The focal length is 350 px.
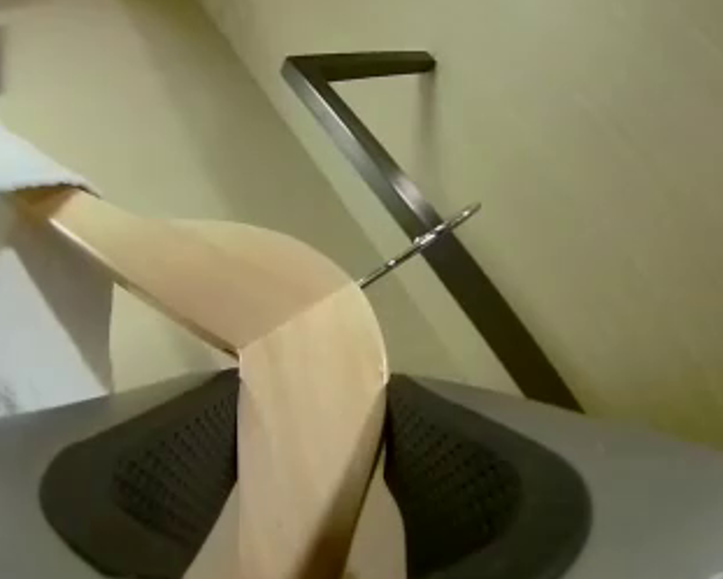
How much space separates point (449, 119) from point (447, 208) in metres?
0.110

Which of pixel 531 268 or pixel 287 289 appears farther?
pixel 531 268

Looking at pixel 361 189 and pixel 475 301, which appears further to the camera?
pixel 361 189

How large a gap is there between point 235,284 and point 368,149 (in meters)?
0.142

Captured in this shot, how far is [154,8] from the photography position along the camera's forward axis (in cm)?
51.3

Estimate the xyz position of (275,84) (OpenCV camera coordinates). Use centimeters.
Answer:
(-15.2, -36.2, 54.2)

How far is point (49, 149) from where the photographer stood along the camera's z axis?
0.341 metres

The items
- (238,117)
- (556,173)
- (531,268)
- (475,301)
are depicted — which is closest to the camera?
(475,301)

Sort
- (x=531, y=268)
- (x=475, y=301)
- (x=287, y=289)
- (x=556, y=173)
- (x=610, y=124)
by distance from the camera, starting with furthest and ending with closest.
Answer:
(x=531, y=268) > (x=556, y=173) > (x=610, y=124) > (x=475, y=301) > (x=287, y=289)

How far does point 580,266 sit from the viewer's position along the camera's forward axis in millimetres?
348

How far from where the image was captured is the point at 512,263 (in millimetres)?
403

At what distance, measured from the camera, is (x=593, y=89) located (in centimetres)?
25.4

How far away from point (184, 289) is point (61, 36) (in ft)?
2.352

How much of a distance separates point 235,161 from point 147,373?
12.47 inches

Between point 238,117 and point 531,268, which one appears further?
point 238,117

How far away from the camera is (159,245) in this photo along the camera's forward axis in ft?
0.356

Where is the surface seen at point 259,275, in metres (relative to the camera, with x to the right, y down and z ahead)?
(-0.032, -0.004, 0.109)

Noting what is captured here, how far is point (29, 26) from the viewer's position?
1.176 feet

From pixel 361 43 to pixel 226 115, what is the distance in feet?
0.856

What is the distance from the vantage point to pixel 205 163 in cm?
45.1

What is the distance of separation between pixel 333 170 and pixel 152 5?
58.1 centimetres

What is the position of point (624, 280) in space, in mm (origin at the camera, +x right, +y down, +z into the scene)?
(261, 4, 322)

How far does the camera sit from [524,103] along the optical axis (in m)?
0.303
